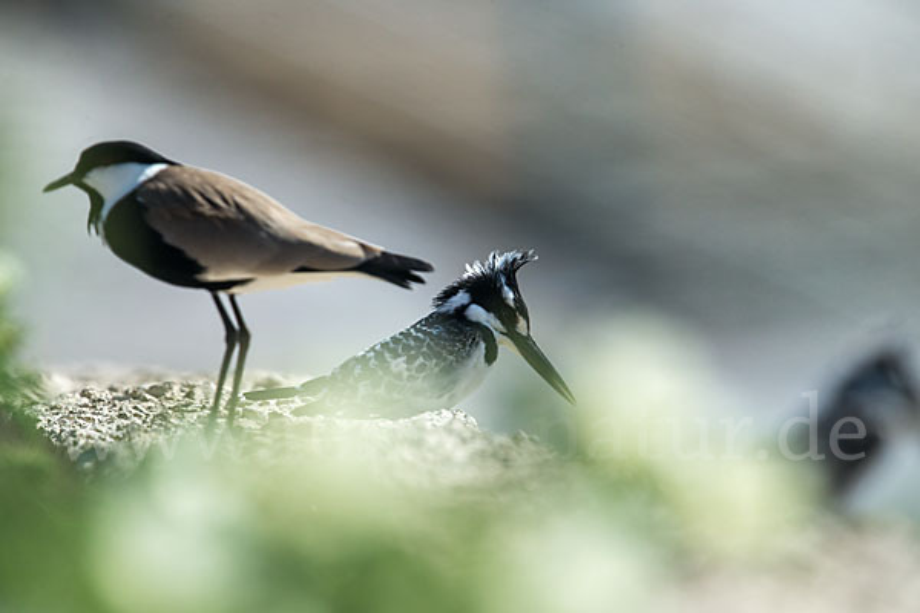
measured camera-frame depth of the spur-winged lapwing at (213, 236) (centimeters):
104.2
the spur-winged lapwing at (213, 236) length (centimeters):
24.5
